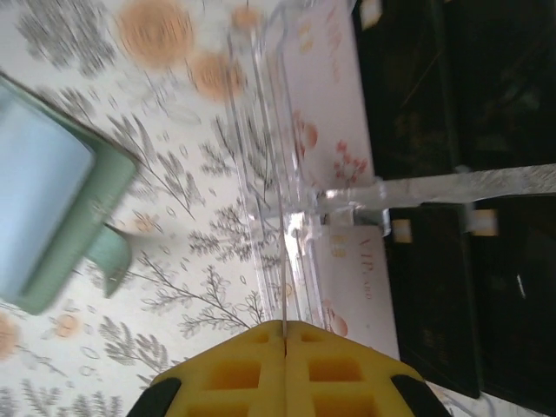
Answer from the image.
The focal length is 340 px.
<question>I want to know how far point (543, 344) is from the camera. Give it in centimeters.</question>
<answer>Approximately 12.6 centimeters</answer>
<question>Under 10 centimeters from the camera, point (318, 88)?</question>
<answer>No</answer>
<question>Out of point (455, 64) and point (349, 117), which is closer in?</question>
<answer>Point (455, 64)</answer>
